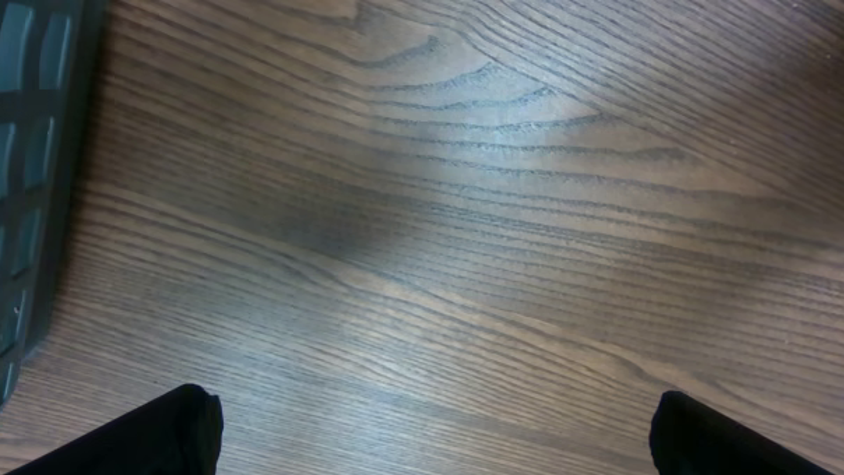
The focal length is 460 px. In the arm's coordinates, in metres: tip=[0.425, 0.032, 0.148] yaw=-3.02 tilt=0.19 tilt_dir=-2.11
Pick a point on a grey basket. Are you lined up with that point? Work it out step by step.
Grey basket: at (38, 32)
Going straight down, the gripper lands at: (392, 228)
Offset right in the picture ≈ -0.115 m
Offset up in the picture ≈ 0.083 m
Picture right, in the arm's axes = (cos(yaw), sin(yaw)) = (cos(-3.02), sin(-3.02)) = (-0.993, -0.121)
Picture up, in the arm's axes = (-sin(yaw), cos(yaw)) = (0.121, -0.993)
Move = offset right * picture right + offset up * picture up = -0.115 * (-0.993, -0.121) + 0.083 * (0.121, -0.993) = (0.124, -0.069) m
Goal = tip + move = (0.425, 0.032) + (0.124, -0.069) = (0.549, -0.037) m
Distance to move = sqrt(0.124^2 + (-0.069)^2) = 0.142 m
Lined up (within 0.02 m)? 0.142 >= 0.02, so no
